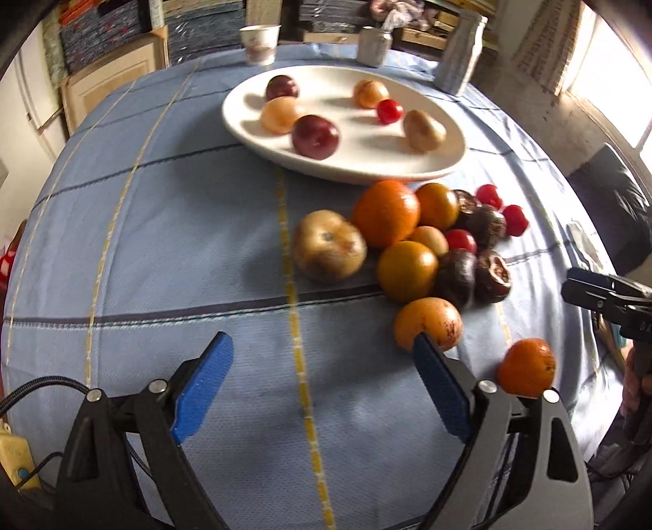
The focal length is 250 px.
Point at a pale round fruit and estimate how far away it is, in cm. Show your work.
Pixel: (329, 249)
Opposite edges: (298, 225), (356, 271)
Size in the image = sqrt((356 - 298)^2 + (271 - 225)^2) = 74 px
Real size ≈ 4.3 cm
Distance = focal length * real size / size in the image = 250 * 4.3 / 74 = 14.5 cm
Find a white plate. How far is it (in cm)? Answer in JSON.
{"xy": [372, 151], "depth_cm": 21.4}
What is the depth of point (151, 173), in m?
0.19
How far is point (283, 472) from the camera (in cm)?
10.4
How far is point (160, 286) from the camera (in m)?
0.15
